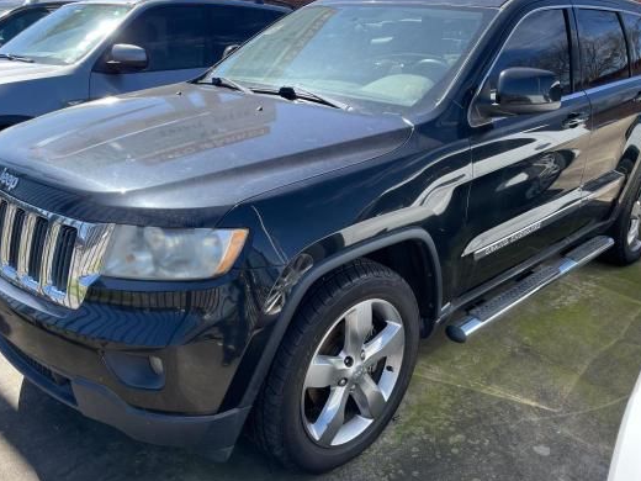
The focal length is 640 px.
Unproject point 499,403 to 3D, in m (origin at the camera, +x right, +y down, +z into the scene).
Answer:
(0.84, 0.76, 3.01)

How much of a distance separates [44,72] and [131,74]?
637mm

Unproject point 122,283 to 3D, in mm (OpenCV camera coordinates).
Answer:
(-593, 127, 1934)

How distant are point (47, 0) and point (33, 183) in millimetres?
6733

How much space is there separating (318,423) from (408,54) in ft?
5.65

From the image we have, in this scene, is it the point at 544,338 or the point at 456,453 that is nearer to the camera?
the point at 456,453

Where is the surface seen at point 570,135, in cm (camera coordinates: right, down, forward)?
(133, -56, 343)

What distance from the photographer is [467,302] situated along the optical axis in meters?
3.06

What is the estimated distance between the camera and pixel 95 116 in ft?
9.05

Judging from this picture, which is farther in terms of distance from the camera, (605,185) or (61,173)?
(605,185)

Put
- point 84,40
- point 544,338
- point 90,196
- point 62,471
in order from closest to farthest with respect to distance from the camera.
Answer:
point 90,196
point 62,471
point 544,338
point 84,40

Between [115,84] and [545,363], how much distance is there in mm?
3633

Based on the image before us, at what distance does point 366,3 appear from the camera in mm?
3492

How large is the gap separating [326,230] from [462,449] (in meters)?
1.20

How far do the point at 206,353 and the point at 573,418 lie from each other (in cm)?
185

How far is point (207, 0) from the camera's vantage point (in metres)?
5.80

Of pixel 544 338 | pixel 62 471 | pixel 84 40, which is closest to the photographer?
pixel 62 471

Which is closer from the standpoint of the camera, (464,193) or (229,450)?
(229,450)

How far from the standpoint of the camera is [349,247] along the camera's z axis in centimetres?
223

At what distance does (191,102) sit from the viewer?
2.96m

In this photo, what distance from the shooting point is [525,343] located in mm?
3569

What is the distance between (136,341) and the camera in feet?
6.31

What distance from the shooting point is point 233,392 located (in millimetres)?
2068
